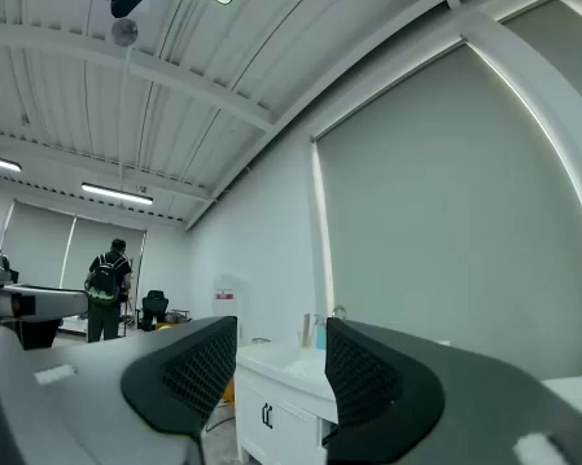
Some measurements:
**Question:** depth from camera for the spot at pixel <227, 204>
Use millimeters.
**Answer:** ~2910 millimeters

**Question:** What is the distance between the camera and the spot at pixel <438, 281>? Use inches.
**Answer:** ~35.0 inches

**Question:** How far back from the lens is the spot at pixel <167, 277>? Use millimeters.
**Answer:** ~4022 millimeters

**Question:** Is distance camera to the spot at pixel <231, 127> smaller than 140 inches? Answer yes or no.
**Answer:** yes

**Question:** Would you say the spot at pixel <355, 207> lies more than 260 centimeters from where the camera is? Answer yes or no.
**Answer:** no

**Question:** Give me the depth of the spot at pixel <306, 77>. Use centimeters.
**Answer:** ~147.6 centimeters

